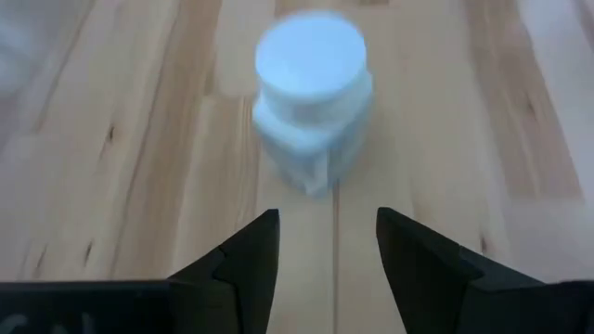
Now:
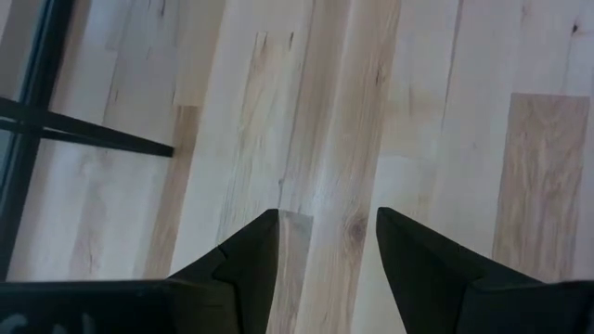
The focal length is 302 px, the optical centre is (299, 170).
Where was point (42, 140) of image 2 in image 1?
out of view
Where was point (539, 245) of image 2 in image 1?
out of view
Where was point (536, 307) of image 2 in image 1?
on the gripper
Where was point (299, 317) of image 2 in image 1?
out of view
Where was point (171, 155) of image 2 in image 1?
out of view
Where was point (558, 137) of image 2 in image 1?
out of view
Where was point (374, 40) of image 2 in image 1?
hidden
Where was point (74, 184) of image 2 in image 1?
out of view
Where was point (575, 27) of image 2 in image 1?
[484, 243]
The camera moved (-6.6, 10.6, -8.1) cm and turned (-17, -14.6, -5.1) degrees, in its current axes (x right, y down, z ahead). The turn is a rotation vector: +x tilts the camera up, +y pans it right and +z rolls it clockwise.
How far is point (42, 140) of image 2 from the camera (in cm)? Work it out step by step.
In image 1: out of view, so can't triangulate
Estimated depth ~ 36.3 cm
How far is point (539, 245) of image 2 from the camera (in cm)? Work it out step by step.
In image 1: out of view, so can't triangulate
Estimated depth ~ 20.0 cm
